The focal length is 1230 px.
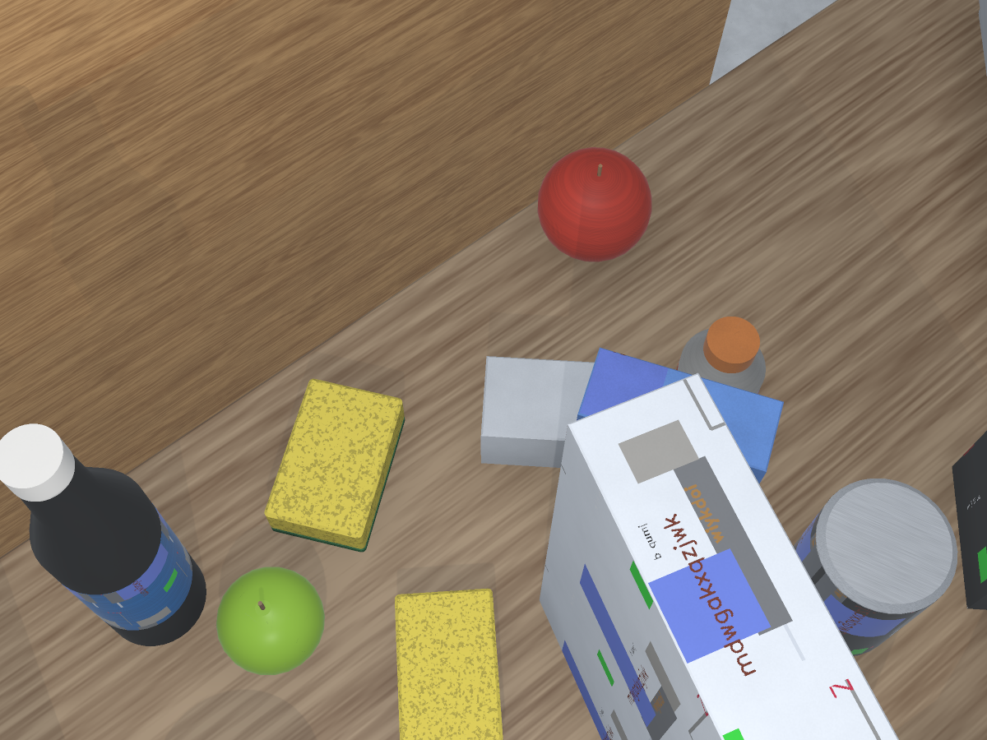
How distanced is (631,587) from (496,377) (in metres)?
0.28

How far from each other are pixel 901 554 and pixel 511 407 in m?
0.24

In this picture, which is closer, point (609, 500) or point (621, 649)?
point (609, 500)

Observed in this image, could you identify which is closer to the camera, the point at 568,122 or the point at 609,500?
the point at 609,500

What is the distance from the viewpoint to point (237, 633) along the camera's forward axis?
0.68m

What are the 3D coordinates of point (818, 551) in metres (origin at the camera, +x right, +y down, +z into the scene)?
(0.171, 0.095, 0.644)

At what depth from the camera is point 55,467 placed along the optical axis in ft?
1.73

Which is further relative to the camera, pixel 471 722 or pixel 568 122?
pixel 568 122

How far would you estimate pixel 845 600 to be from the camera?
0.64 meters

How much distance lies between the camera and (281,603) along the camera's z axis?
68.1 cm

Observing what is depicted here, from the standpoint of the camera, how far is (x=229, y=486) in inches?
30.28

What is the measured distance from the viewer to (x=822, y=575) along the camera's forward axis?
0.65 metres

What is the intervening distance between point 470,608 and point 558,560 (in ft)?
0.33

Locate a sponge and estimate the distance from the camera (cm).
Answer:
[335, 465], 74.2 cm

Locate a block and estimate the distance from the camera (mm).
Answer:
[530, 409], 742 mm

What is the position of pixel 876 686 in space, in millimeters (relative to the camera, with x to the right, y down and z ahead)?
(224, 185, 719)

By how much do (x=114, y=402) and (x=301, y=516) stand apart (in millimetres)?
686

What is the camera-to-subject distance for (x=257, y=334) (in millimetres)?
1433

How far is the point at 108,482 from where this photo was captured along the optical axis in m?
0.59
